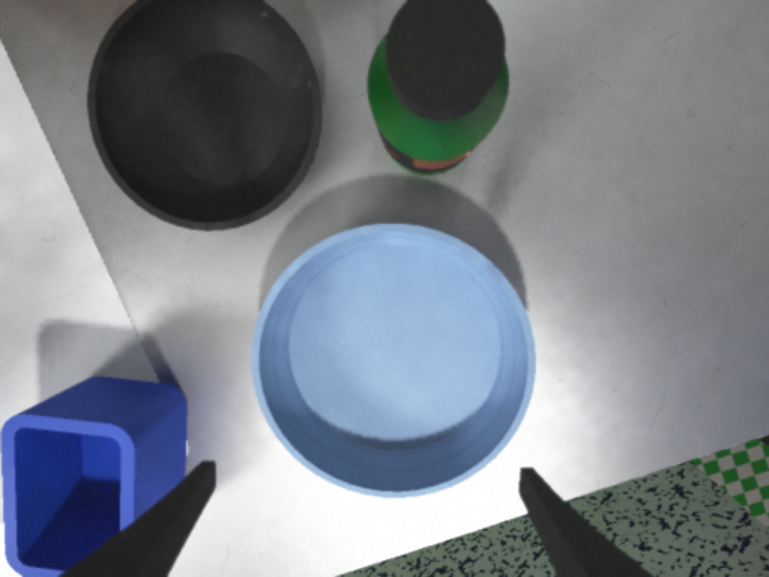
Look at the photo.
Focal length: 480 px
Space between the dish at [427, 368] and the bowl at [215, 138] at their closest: 2.3 centimetres
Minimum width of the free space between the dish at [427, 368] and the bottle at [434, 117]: 2.3 centimetres
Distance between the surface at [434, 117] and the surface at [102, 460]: 24.7 centimetres
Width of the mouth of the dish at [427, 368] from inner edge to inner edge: 12.0 centimetres
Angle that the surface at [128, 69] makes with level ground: 49°
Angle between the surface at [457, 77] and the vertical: 90°
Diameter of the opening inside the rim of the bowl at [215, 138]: 9.5 centimetres
